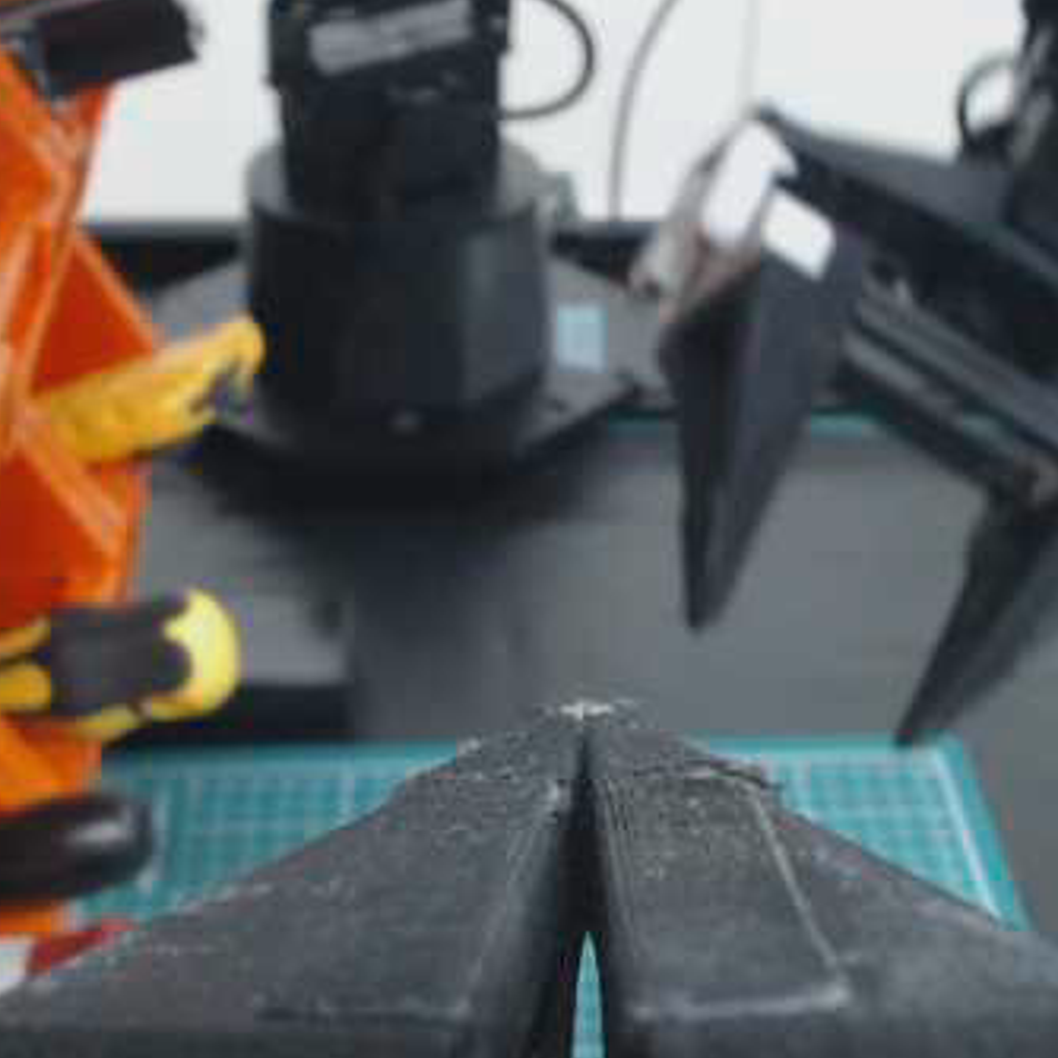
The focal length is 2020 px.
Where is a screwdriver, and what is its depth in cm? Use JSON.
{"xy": [99, 669], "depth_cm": 39.7}
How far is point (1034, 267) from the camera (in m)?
0.39
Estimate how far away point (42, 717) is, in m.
0.40
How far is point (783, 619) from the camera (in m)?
0.73
